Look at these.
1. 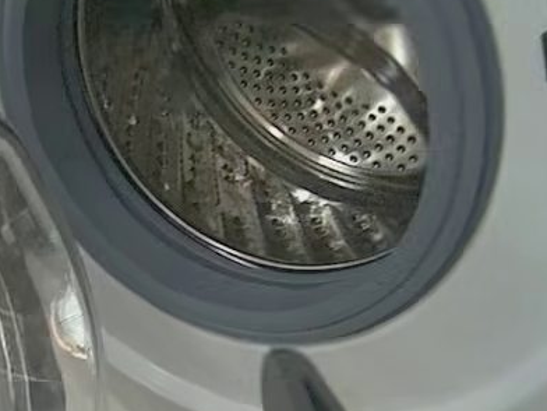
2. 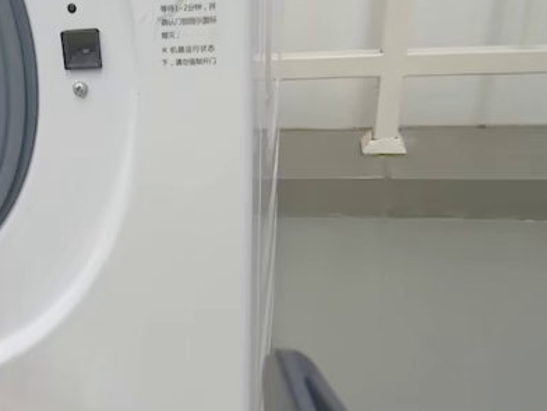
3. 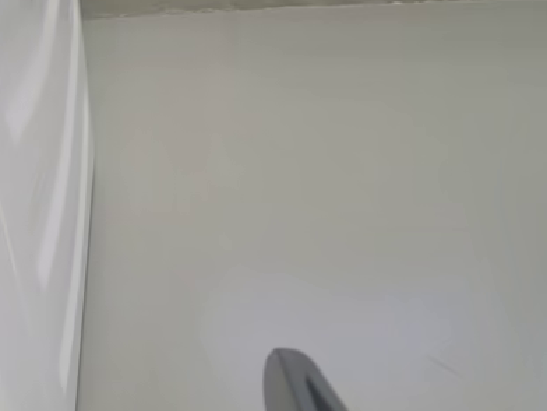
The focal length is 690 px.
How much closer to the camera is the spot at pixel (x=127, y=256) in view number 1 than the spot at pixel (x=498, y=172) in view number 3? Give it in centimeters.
21.1 cm
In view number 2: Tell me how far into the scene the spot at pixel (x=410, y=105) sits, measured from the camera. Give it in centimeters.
around 130.3 cm
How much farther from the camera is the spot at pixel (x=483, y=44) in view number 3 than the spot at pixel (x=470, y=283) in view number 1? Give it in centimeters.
51.4 cm
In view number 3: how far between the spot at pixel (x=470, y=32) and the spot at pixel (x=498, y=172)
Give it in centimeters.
around 28.0 cm
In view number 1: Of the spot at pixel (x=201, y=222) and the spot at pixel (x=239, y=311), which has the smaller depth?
the spot at pixel (x=239, y=311)
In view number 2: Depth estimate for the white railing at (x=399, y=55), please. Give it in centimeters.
around 113.2 cm
